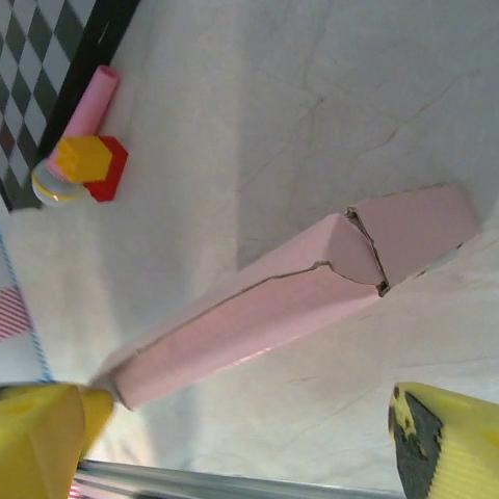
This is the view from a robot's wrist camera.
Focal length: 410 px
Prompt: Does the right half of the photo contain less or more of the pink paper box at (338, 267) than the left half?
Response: more

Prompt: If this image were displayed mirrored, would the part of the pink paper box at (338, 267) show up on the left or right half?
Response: left

